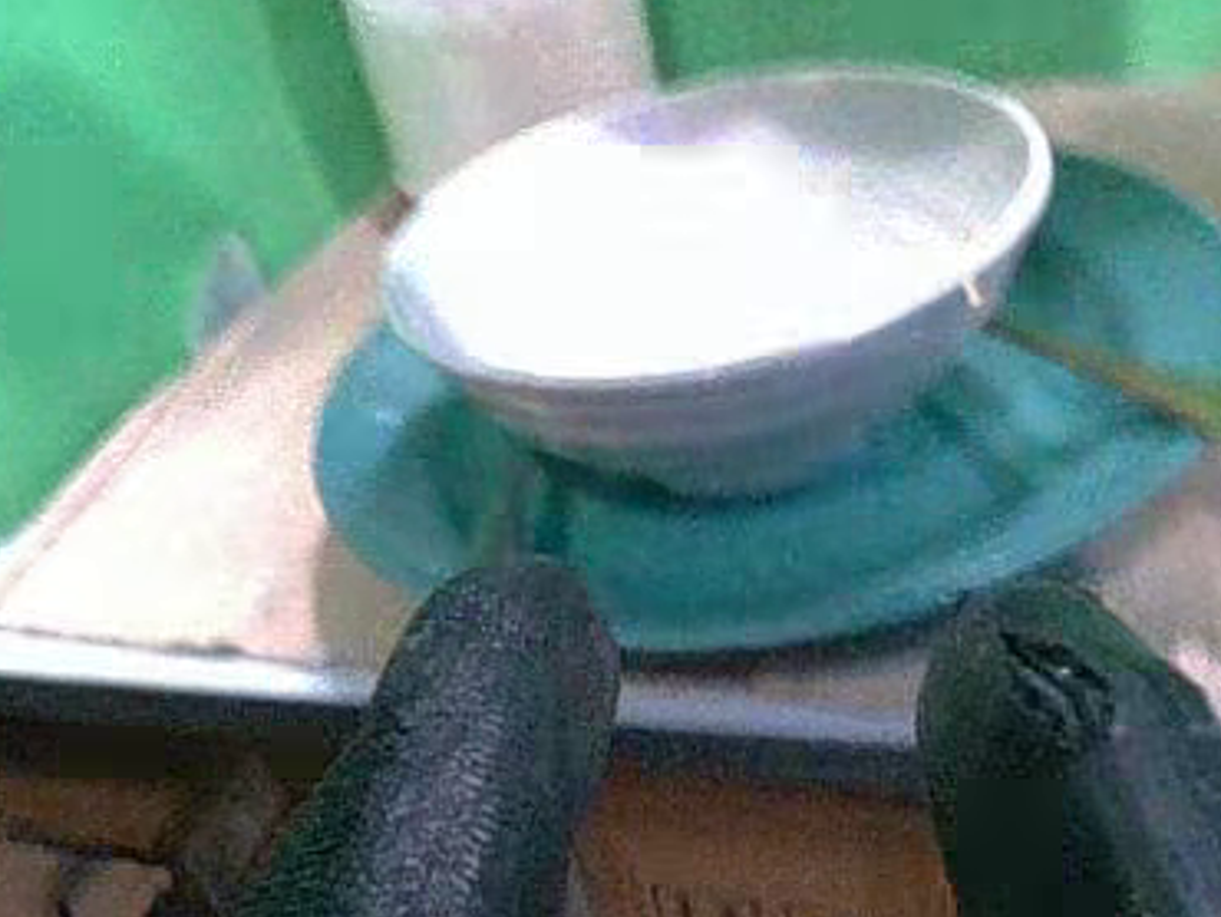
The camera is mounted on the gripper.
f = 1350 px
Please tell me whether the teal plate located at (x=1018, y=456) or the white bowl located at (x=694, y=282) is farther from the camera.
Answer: The farther one is the white bowl.
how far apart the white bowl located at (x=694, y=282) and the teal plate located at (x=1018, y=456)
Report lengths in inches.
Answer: Just about 4.2 in.
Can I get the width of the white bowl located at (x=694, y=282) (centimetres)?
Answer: It measures about 13.2 cm.
